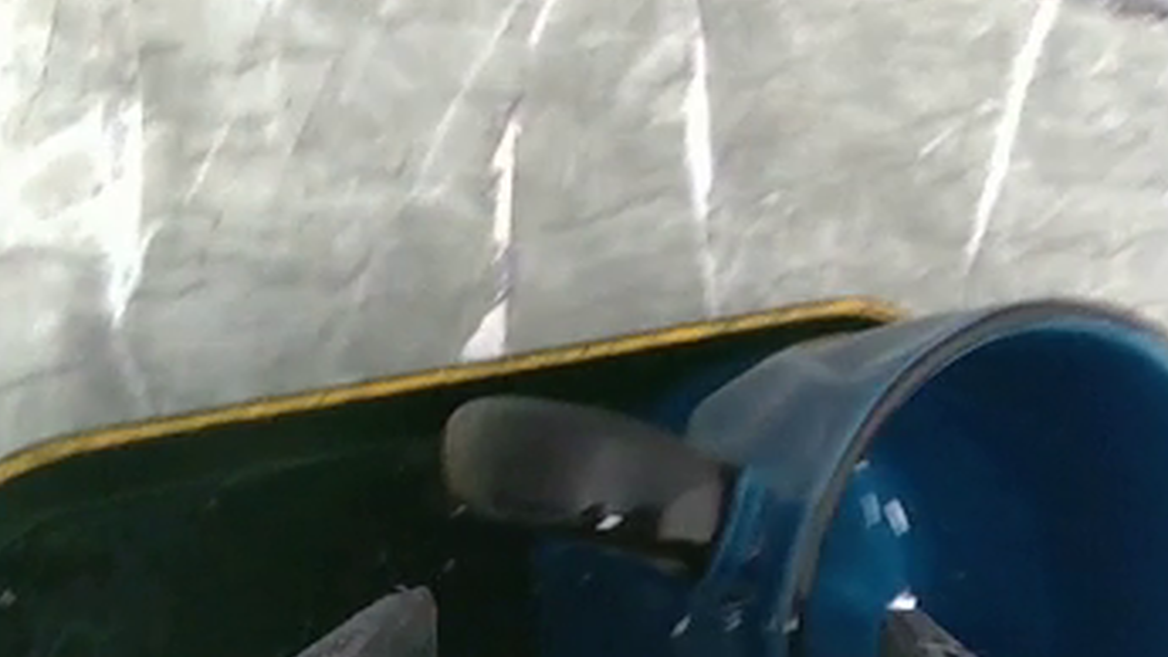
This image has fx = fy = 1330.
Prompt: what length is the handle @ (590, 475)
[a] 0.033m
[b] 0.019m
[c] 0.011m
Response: a

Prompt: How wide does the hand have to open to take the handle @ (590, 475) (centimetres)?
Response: 1.4cm.

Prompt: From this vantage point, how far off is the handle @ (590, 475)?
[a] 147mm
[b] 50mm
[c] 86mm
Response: a

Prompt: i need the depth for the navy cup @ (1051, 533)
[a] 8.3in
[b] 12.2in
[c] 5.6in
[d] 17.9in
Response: a

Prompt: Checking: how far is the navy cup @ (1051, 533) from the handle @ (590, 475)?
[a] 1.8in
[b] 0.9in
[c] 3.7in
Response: c

